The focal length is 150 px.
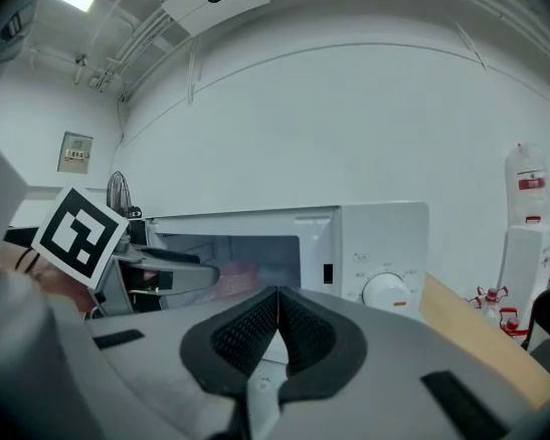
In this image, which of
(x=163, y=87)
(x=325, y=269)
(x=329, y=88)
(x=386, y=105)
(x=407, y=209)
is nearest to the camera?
(x=407, y=209)

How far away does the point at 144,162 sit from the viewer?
1.28 metres

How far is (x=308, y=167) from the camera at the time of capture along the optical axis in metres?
0.76

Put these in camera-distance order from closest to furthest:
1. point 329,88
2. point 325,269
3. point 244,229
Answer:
point 325,269, point 244,229, point 329,88

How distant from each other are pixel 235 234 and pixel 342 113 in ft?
2.83

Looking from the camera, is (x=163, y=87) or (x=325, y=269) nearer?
(x=325, y=269)

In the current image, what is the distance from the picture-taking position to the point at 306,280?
0.16m

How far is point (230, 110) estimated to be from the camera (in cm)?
88.7

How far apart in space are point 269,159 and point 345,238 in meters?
0.80

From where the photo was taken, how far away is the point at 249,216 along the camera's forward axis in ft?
0.58

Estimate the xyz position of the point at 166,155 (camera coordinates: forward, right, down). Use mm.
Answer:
(1134, -980, -565)

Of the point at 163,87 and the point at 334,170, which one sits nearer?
the point at 334,170

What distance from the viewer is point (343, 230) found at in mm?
116

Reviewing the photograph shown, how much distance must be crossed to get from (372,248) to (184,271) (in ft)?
0.60

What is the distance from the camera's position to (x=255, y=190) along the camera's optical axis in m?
0.87

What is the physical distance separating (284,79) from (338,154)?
0.63m

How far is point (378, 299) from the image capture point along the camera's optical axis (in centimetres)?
10.3

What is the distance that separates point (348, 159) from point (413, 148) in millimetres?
363

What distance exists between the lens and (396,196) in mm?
614

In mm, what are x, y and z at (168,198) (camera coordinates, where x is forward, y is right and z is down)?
(1146, -910, -173)

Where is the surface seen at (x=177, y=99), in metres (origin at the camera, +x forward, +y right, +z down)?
(1.064, -0.947, -1.125)

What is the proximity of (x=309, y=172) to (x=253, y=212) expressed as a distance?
2.170 ft

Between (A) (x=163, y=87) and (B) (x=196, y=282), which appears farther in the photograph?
(A) (x=163, y=87)
